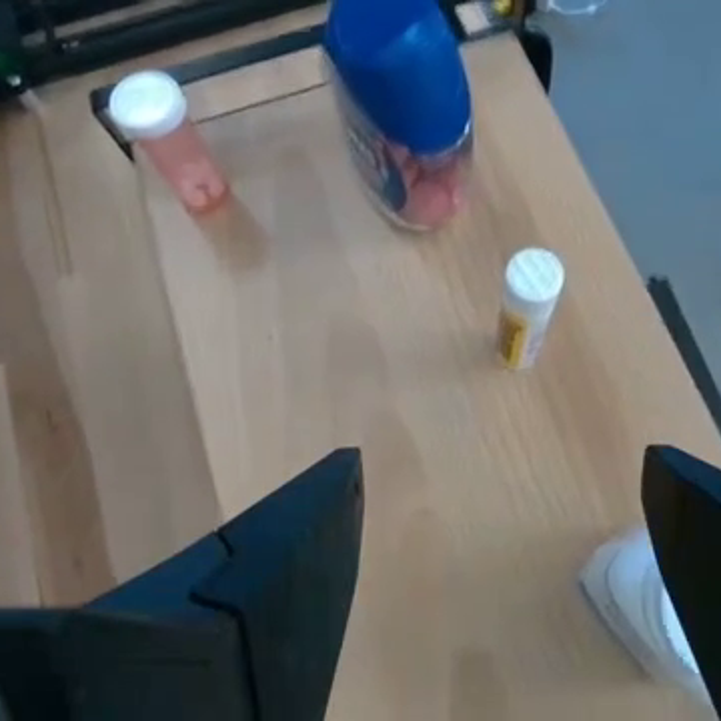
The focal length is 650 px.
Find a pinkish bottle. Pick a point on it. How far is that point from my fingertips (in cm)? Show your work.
Where the fingertips would meet: at (514, 470), depth ≈ 10.9 cm
Pinkish bottle: at (147, 99), depth ≈ 23.9 cm
Ahead = object depth - fingertip depth = 23.9 - 10.9 = 13.0 cm
Right of the fingertips ≈ -12.4 cm
Down from the fingertips ≈ -11.5 cm
Total distance = √(ahead² + right² + down²) = √(13.0² + (-12.4)² + (-11.5)²) = 21.3 cm
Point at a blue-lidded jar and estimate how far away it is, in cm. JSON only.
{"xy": [401, 81], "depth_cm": 20.9}
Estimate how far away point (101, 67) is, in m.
0.503
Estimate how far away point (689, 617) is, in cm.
9.0
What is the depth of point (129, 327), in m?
0.435
